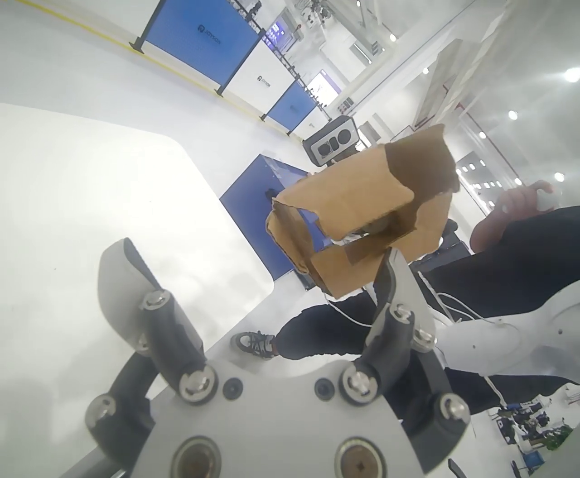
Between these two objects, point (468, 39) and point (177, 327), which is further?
point (468, 39)

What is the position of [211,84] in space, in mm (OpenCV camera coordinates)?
(-1108, -2418, 3311)

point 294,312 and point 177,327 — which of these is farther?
point 294,312

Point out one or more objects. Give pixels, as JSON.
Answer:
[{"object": "carton", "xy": [363, 198]}]

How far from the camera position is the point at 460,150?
19.224ft

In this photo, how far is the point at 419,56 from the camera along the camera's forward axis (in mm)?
4447

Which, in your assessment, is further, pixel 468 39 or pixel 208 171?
pixel 468 39

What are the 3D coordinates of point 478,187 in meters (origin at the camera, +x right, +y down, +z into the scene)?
(5.541, -1.449, 5.812)

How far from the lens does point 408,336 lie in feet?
0.245

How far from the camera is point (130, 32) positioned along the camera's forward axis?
2.213m

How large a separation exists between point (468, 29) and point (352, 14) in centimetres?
251.6

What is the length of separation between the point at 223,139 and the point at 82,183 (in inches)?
104.83

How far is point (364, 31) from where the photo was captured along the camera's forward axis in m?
4.788

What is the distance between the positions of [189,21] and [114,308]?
3.682m

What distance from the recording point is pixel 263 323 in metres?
1.451

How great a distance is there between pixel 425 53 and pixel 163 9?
5232 mm

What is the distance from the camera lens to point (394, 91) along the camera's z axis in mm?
5166

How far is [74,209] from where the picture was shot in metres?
0.355
